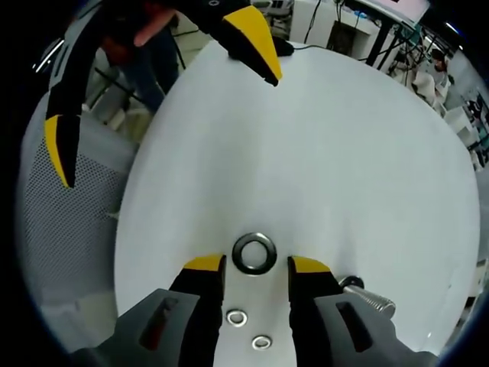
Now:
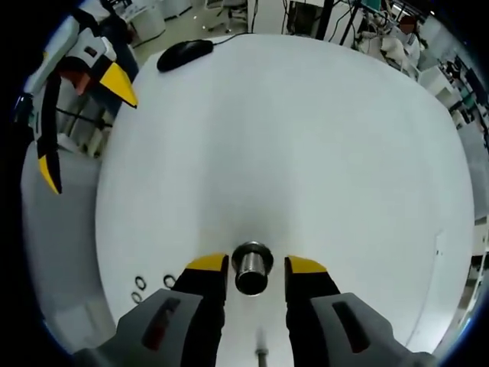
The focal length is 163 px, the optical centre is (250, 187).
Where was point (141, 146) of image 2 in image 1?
[212, 139]
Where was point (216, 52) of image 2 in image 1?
[294, 57]
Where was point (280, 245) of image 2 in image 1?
[364, 278]
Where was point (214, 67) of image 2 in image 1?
[300, 72]
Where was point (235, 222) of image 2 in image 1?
[334, 256]
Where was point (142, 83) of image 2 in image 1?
[206, 64]
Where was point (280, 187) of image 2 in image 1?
[373, 222]
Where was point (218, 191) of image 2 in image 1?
[321, 219]
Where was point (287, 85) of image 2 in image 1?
[372, 116]
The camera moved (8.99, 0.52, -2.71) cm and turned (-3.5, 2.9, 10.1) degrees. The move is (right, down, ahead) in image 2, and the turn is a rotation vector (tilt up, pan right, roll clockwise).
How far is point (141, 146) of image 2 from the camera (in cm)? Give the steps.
Match in image 1: (212, 139)
Lens distortion: too large to triangulate
Estimated depth: about 17.7 cm
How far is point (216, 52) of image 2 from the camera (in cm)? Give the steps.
Match in image 1: (294, 57)
Lens distortion: too large to triangulate
Estimated depth: about 21.7 cm
